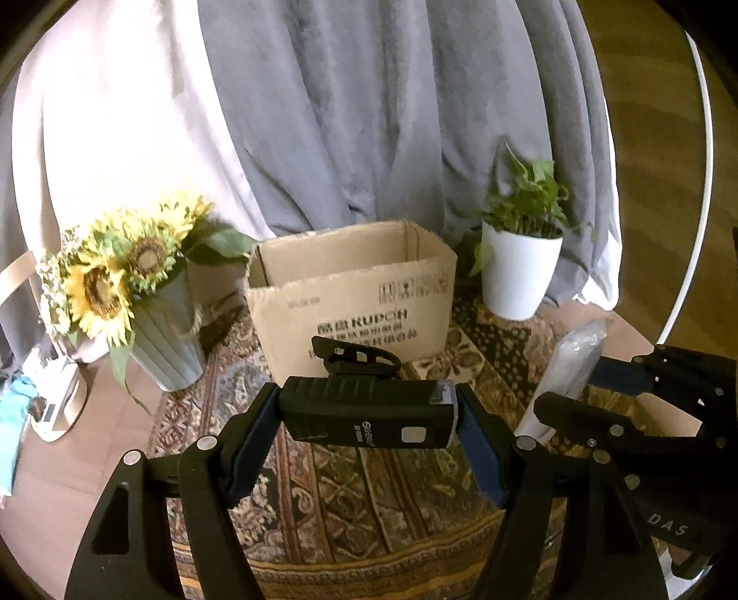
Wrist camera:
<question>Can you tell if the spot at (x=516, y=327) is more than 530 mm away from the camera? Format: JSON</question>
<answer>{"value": false}</answer>
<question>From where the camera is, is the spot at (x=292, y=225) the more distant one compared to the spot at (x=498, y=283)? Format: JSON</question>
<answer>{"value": true}</answer>
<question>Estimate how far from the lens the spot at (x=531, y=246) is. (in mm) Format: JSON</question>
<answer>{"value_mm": 350}</answer>
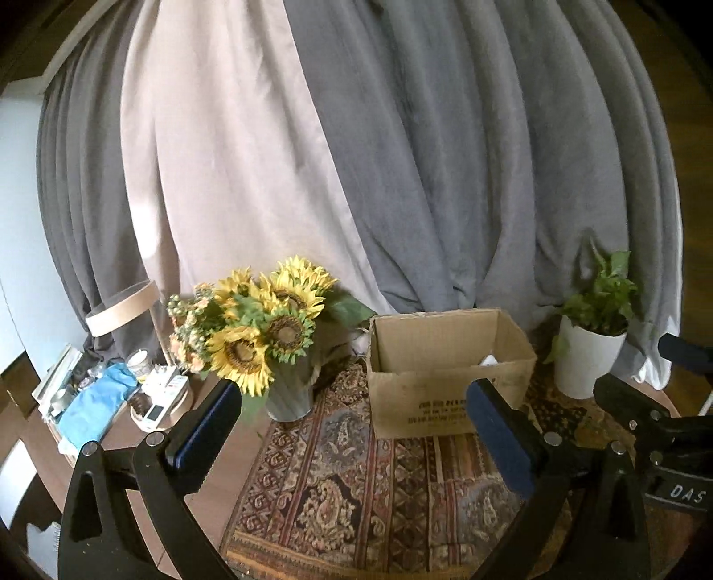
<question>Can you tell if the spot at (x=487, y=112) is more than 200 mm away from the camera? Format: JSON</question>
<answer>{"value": true}</answer>
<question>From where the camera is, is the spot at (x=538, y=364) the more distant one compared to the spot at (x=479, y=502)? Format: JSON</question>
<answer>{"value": true}</answer>
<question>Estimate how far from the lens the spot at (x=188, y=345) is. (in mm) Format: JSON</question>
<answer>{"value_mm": 329}</answer>
